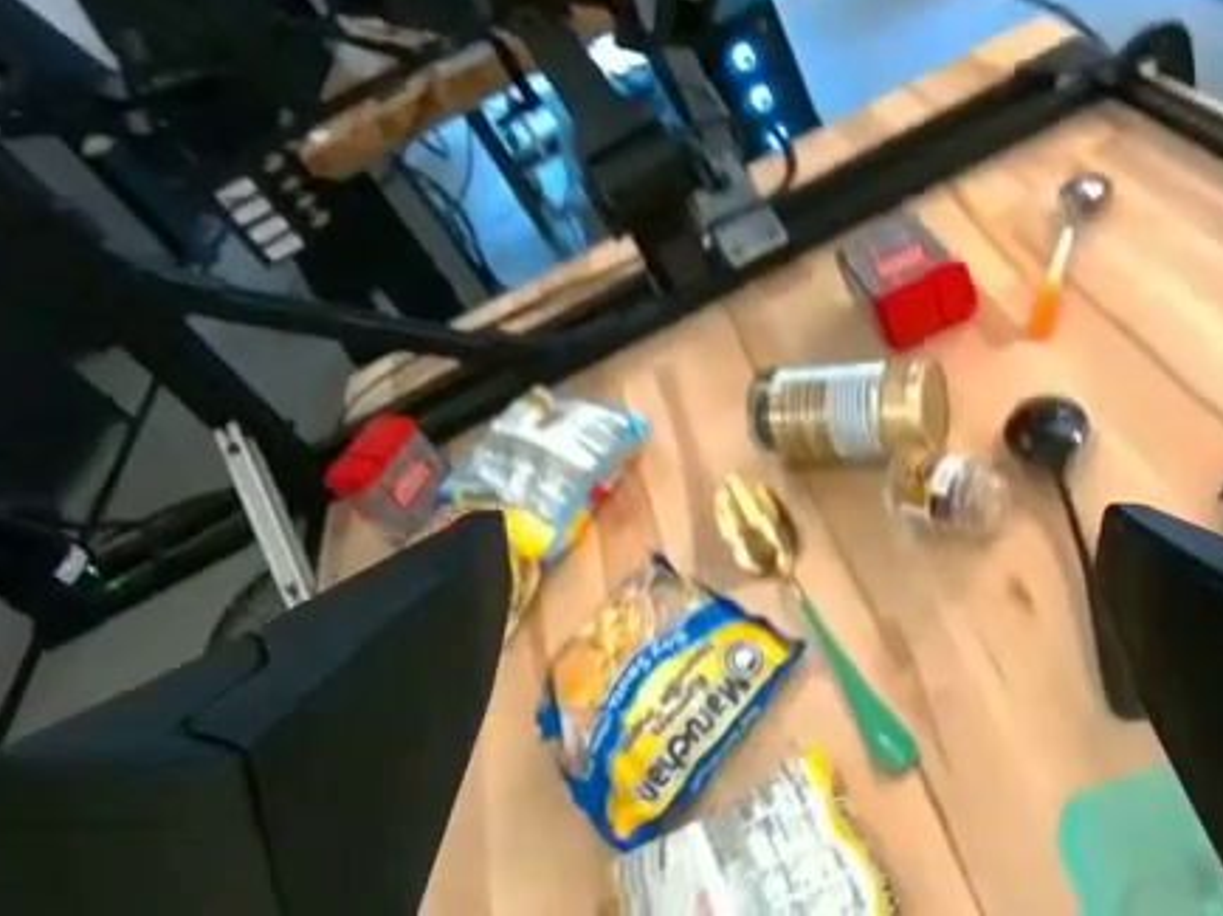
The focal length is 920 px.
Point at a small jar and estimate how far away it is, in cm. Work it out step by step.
Pixel: (948, 489)
Endpoints: (887, 483), (1010, 501)
Span in pixels = sqrt((1010 - 887)^2 + (501 - 483)^2) = 124 px
Actual span ≈ 6.4 cm
Distance = focal length * actual span / span in pixels = 920 * 6.4 / 124 = 47.5 cm
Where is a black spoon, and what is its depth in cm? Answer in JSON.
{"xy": [1046, 424], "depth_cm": 50.9}
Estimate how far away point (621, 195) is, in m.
0.655
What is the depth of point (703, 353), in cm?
70.8
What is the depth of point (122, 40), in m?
1.638
